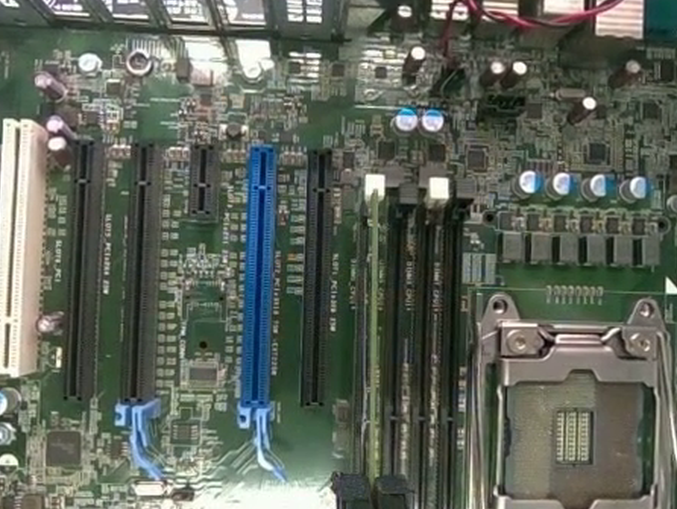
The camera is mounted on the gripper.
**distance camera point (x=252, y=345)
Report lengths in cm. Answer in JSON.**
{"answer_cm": 20.7}

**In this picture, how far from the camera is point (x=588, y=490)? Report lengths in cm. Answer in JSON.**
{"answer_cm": 21.3}

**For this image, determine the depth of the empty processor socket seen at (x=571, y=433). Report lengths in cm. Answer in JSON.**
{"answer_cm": 21.5}

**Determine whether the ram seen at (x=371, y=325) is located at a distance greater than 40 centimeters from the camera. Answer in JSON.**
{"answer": false}

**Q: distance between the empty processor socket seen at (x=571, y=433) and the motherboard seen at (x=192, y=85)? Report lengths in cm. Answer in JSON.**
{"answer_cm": 18.8}

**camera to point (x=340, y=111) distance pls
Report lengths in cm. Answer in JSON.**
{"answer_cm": 22.1}

